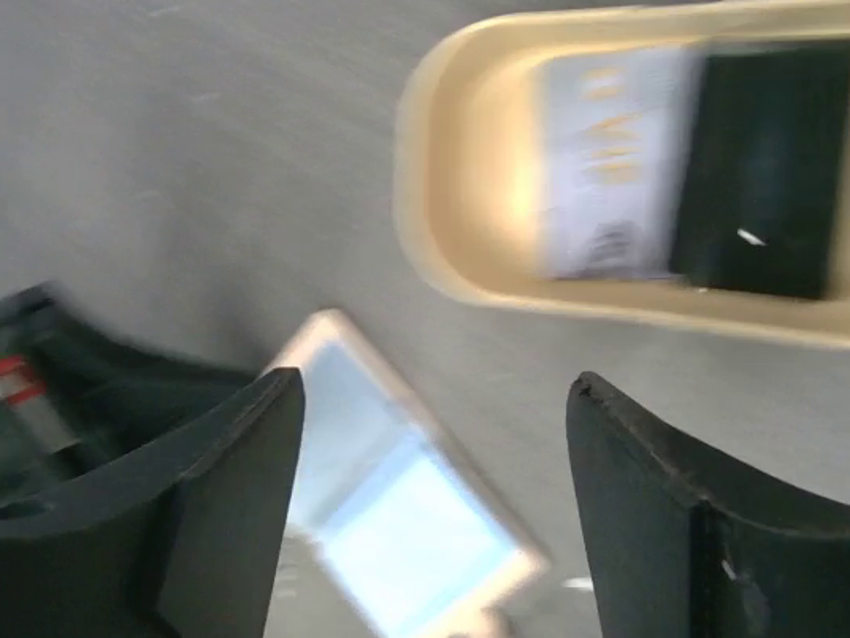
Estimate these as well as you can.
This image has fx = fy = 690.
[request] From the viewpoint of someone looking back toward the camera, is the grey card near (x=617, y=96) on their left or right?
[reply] left
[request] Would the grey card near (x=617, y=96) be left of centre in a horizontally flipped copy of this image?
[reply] yes
